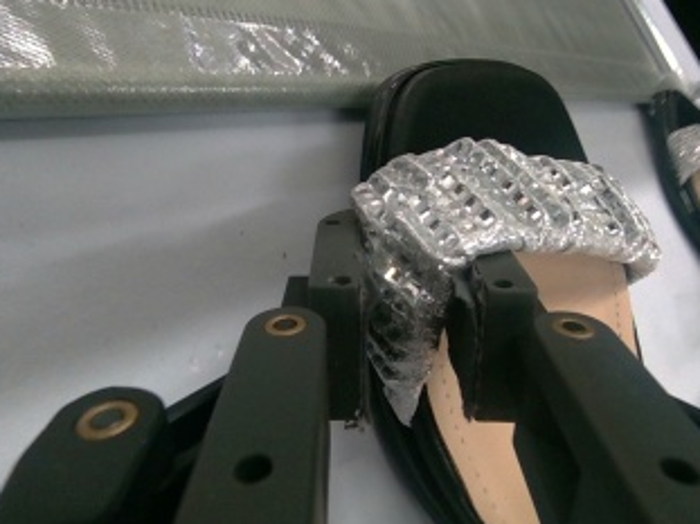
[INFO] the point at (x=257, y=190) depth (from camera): 117 millimetres
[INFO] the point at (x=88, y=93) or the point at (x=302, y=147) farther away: The point at (x=302, y=147)
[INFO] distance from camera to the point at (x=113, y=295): 92 millimetres
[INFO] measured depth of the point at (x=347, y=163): 137 millimetres
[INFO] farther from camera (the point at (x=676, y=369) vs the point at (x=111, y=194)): The point at (x=676, y=369)
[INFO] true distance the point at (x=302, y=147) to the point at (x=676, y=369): 188 millimetres
